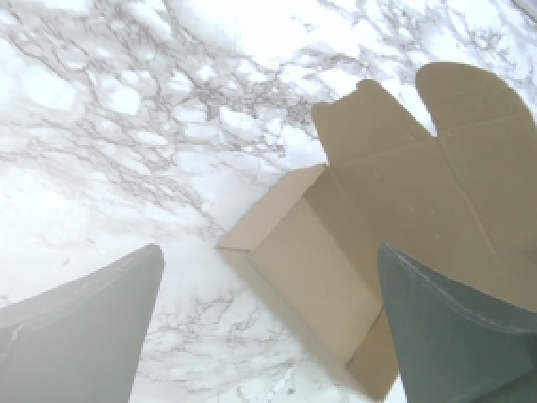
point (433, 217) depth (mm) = 231
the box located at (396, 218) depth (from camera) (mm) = 262
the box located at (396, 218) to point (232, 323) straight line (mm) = 151
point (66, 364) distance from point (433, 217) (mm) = 215
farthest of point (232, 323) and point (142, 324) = point (232, 323)
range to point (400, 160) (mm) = 223
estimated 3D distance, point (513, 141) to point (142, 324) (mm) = 187
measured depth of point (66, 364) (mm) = 85
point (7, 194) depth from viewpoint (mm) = 225
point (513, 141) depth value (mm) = 174
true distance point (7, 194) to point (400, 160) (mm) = 240
